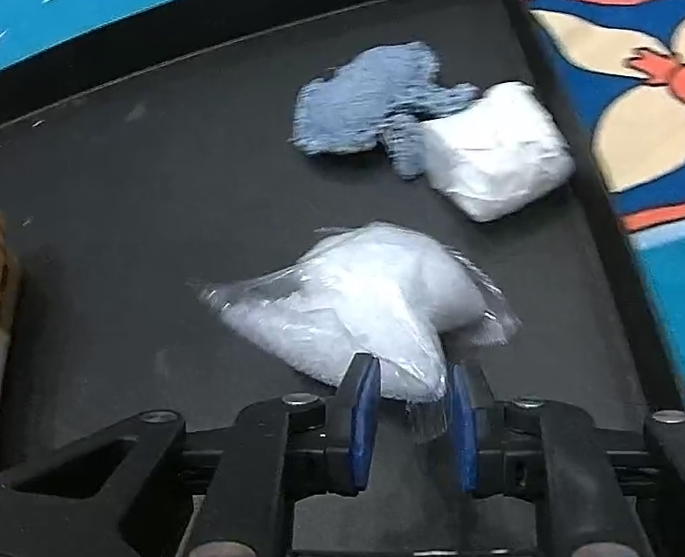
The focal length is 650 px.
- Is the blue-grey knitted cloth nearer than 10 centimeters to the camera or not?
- No.
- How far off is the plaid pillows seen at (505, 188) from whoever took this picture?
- I don't see any plaid pillows in this image.
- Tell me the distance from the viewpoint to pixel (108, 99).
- ~30.7 centimeters.
